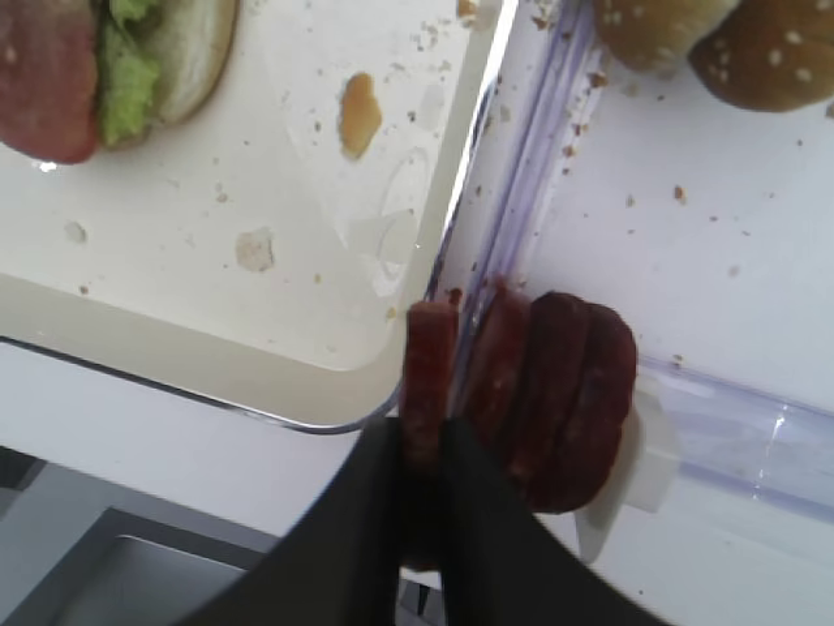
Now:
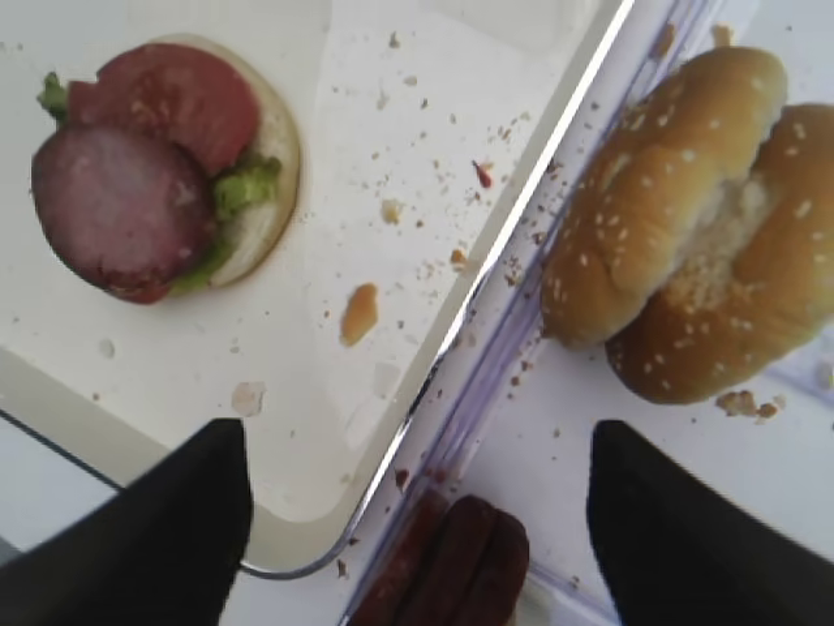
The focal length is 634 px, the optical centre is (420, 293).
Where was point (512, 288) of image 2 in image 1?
[544, 32]
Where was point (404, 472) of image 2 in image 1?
[457, 291]
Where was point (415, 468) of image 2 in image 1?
[468, 284]
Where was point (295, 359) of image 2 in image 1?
[296, 192]
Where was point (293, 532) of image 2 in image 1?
[350, 383]
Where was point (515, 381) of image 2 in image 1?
[568, 151]
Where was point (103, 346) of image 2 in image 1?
[71, 231]
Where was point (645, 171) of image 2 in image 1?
out of view
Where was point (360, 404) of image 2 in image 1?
[387, 227]
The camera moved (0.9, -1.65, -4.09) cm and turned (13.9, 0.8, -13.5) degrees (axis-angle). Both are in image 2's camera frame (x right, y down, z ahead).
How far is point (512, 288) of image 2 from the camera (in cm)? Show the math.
In image 1: (544, 32)
Lens distortion: small
Corrected for the turn = (544, 32) rotated by (-13.9, -0.8, 13.5) degrees = (564, 230)
Disparity in y = 230 - 288 = -58 px
Pixels from centre = 230 - 293 = -63 px
Depth = (focal length · move down - pixels from centre · move ahead) / disparity = (634 · (-1.65) - (-63) · (-4.09)) / (-58) = (-1046.1 - 257.67) / (-58) = -1303.77 / (-58) = 22.5 cm
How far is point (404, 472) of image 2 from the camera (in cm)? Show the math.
In image 1: (457, 291)
Lens distortion: small
Corrected for the turn = (457, 291) rotated by (-13.9, -0.8, 13.5) degrees = (430, 454)
Disparity in x = 430 - 404 = 26 px
Pixels from centre = 430 - 420 = 10 px
Depth = (focal length · move right - pixels from centre · move ahead) / disparity = (634 · 0.9 - 10 · (-4.09)) / 26 = (570.6 - (-40.9)) / 26 = 611.5 / 26 = 23.5 cm
